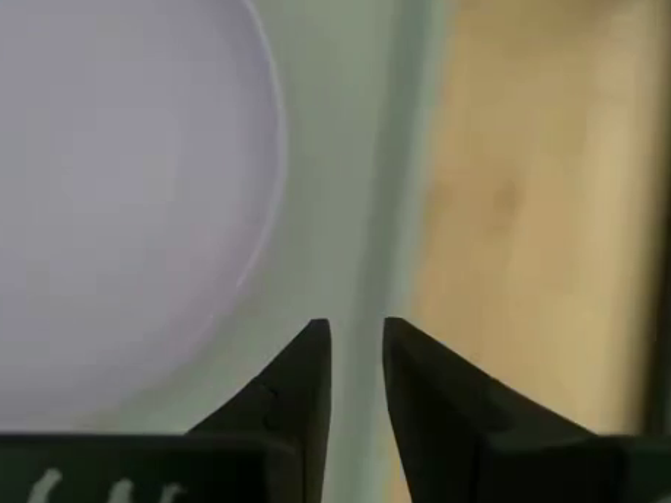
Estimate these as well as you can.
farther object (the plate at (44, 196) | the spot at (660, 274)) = spot at (660, 274)
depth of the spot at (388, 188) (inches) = 11
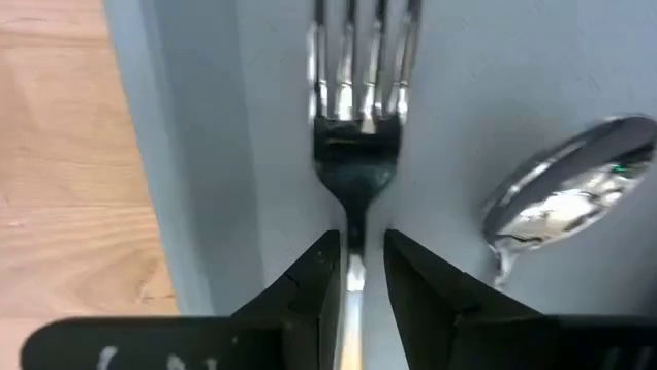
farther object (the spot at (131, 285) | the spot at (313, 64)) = spot at (131, 285)
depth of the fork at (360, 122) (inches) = 4
